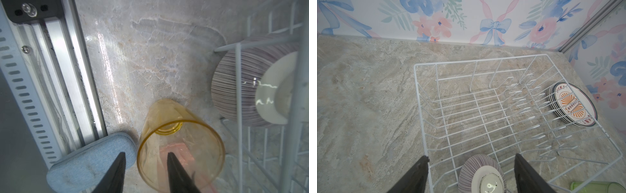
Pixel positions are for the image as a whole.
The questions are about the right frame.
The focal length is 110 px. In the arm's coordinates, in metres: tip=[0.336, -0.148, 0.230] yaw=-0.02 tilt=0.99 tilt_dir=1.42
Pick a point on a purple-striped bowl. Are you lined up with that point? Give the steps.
Purple-striped bowl: at (477, 168)
Going straight down, the gripper lands at: (450, 163)
Error right in the image ≈ 0.053 m
Error up in the image ≈ -0.009 m
Image right, in the arm's axes = (cos(yaw), sin(yaw)) = (cos(-0.02), sin(-0.02)) = (1.000, -0.020)
Image up, in the arm's axes = (-sin(yaw), cos(yaw)) = (0.020, 1.000)
Move = error right · image right + error up · image up = 0.053 · (1.000, -0.020) + (-0.009) · (0.020, 1.000) = (0.053, -0.010) m
New position = tip + move = (0.336, -0.148) + (0.053, -0.010) = (0.389, -0.158) m
Distance to move = √(0.053² + (-0.010)²) = 0.054 m
Lined up (within 0.02 m)? 0.054 ≥ 0.02, so no
